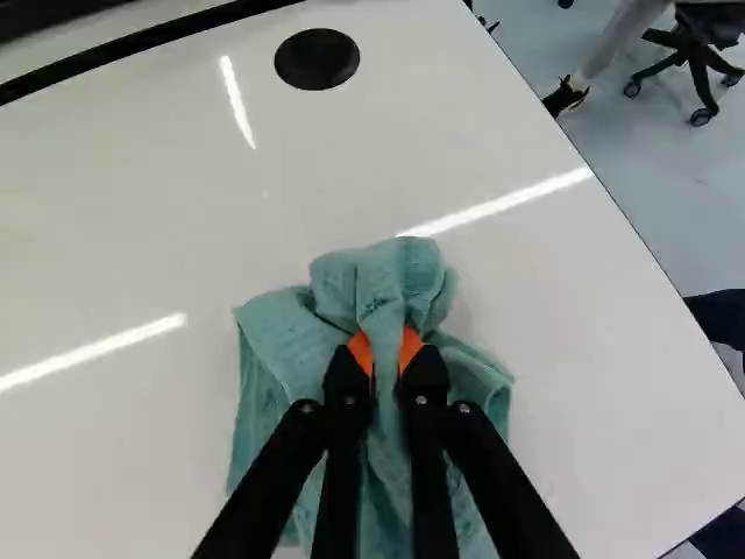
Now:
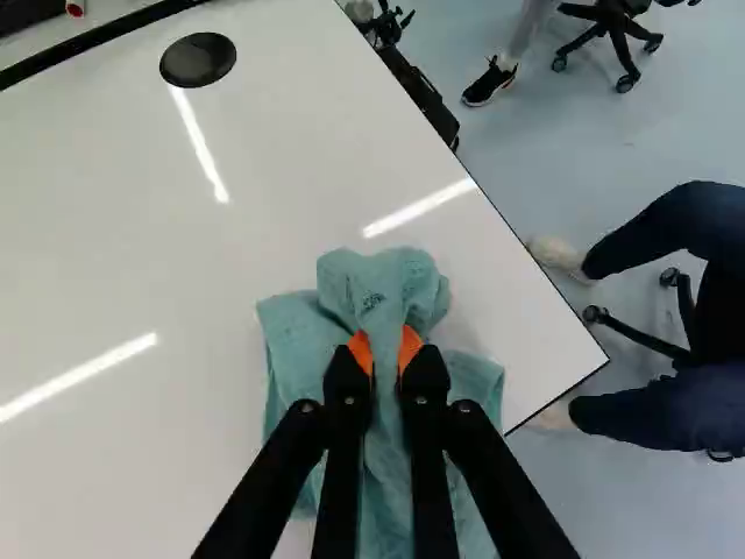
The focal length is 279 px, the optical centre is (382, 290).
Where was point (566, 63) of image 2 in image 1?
[640, 89]
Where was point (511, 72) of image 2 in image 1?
[583, 93]
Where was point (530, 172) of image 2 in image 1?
hidden
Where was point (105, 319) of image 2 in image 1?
[208, 346]
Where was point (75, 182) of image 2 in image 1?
[180, 180]
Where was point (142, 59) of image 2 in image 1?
[255, 47]
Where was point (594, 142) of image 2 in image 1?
[662, 175]
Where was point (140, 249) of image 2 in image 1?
[251, 269]
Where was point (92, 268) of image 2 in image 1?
[196, 284]
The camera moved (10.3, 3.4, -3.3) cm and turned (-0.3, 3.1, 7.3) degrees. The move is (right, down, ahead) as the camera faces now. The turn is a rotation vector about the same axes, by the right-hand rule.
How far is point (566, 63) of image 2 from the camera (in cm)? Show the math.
Match in image 1: (640, 89)
Lens distortion: too large to triangulate
Depth by eye ≈ 142.2 cm
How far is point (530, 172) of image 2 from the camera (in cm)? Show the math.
Match in image 1: hidden, so can't triangulate
Depth by eye ≈ 125.1 cm
